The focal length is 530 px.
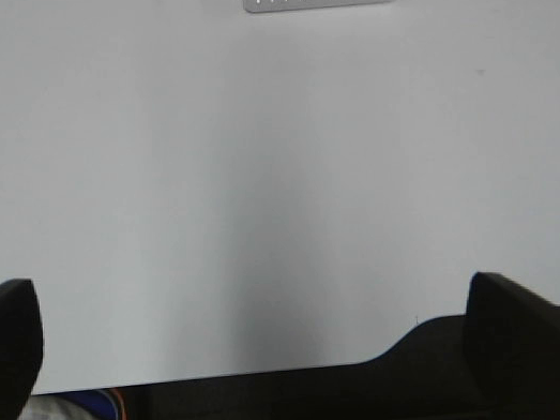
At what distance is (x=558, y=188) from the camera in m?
0.394

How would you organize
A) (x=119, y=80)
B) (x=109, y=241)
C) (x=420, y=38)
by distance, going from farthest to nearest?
(x=420, y=38) → (x=119, y=80) → (x=109, y=241)

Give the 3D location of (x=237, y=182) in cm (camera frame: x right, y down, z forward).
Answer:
(-3.0, -1.9, 37.3)

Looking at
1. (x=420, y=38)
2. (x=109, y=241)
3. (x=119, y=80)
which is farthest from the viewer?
(x=420, y=38)

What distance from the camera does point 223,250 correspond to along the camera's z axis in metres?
0.362

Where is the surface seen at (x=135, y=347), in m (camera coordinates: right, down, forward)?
(-0.093, 0.088, 0.344)

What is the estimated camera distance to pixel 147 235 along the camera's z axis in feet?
1.181

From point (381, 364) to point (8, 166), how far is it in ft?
0.959

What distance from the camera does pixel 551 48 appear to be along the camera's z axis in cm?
41.7

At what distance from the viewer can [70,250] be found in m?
0.353

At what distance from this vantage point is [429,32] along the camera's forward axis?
1.346 ft

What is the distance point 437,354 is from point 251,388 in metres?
0.130

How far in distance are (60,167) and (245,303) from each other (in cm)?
16.0

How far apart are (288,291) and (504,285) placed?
25.4 cm

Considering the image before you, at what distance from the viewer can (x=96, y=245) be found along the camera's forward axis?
35.5 centimetres

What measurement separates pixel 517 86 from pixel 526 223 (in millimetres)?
105

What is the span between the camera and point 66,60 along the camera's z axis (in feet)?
1.244

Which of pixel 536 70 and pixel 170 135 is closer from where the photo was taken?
pixel 170 135

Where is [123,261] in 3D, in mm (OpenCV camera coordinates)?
(-105, 35, 355)

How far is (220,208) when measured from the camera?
14.50 inches

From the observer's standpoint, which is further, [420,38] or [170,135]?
[420,38]

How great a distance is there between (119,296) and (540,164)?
0.312 metres

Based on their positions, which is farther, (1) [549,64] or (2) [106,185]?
(1) [549,64]
